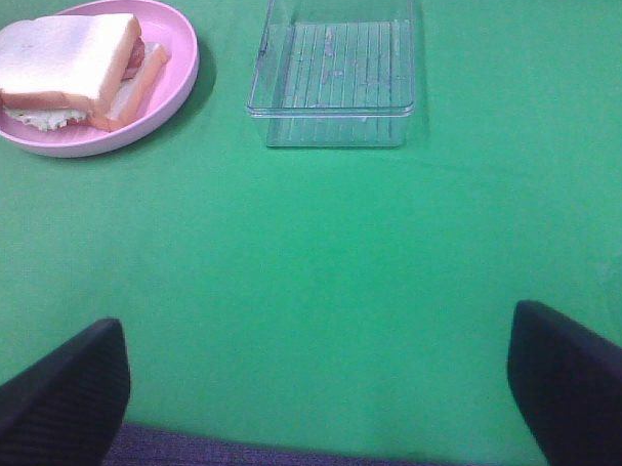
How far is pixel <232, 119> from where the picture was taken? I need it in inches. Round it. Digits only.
18
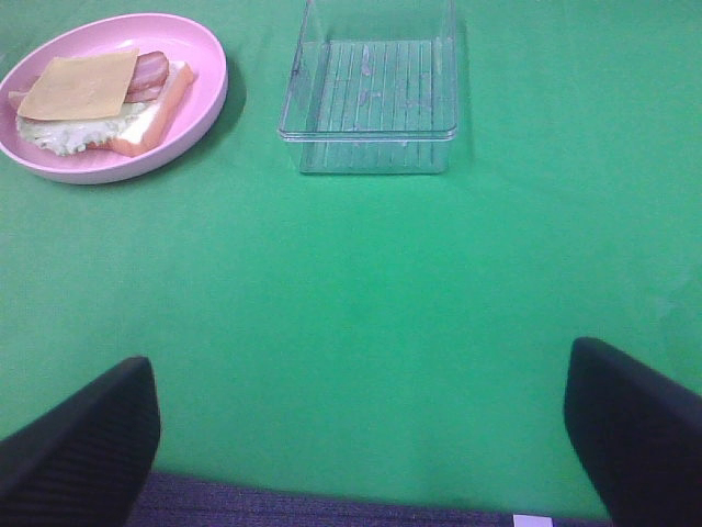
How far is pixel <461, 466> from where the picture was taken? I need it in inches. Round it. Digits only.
12
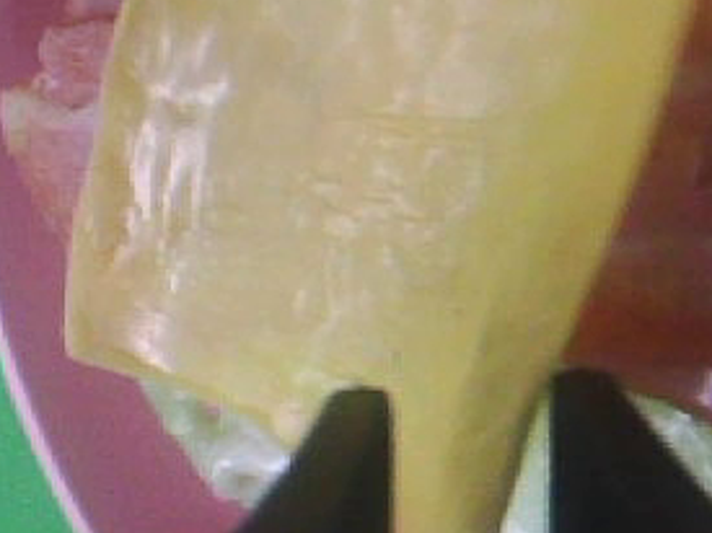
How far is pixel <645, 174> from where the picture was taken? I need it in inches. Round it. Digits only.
5
